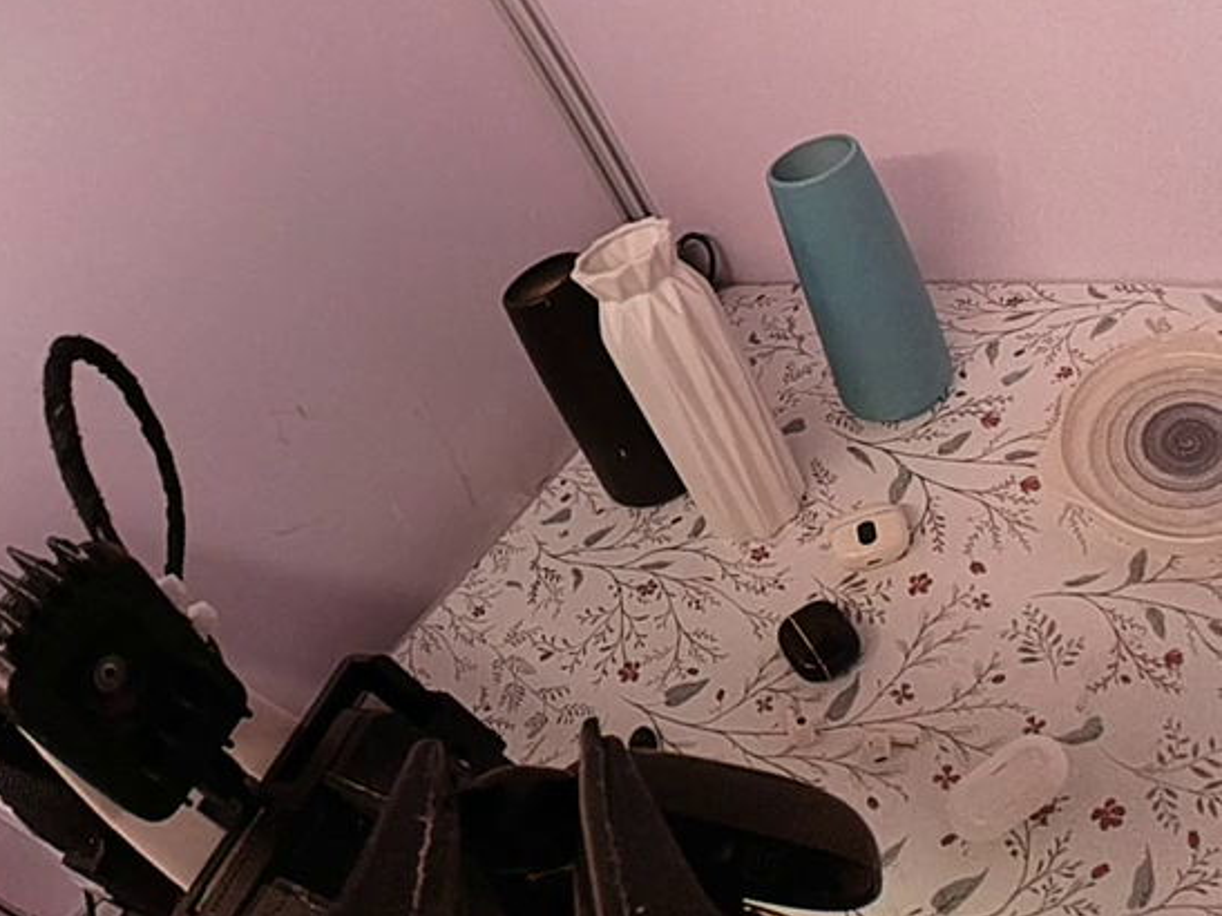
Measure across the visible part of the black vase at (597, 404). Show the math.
Real size ≈ 21.9 cm
Opposite edges: (533, 267), (645, 506)
Size in the image = √((645 - 533)² + (506 - 267)²) = 264 px
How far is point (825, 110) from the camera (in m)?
0.613
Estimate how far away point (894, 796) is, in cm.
32.7
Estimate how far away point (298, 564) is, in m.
0.682
